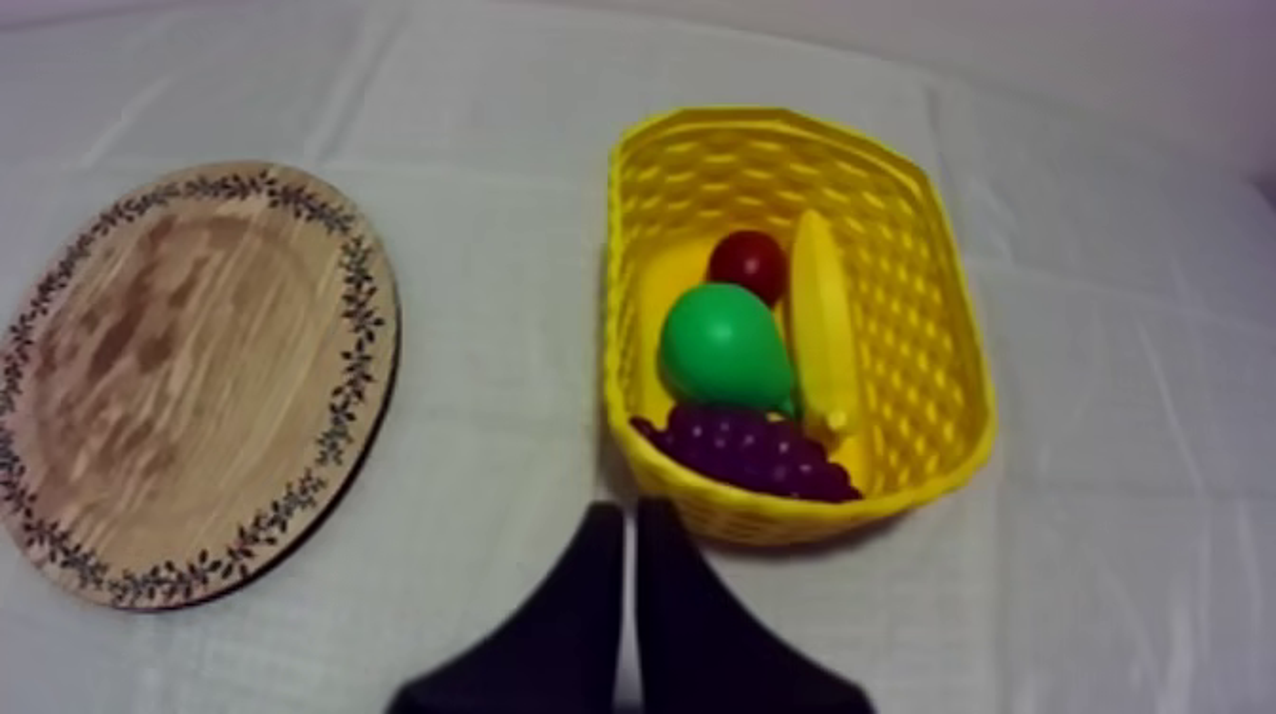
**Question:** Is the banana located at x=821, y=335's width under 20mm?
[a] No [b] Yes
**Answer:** [a] No

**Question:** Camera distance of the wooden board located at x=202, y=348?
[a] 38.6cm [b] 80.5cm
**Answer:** [a] 38.6cm

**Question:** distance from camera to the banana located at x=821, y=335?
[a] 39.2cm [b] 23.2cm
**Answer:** [a] 39.2cm

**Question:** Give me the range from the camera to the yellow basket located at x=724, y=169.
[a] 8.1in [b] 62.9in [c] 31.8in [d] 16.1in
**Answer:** [d] 16.1in

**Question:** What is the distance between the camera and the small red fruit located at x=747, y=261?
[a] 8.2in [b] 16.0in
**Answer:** [b] 16.0in

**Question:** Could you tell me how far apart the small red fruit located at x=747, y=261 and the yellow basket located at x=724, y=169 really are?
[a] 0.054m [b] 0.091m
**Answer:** [a] 0.054m

